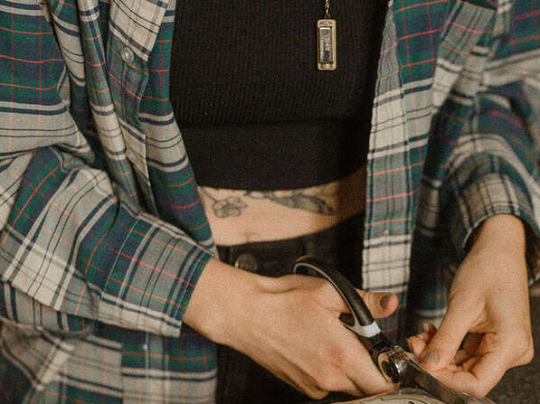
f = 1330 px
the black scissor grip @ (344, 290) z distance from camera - 0.95 m.
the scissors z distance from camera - 0.94 m.
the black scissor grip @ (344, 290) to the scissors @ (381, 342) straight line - 0.05 m.
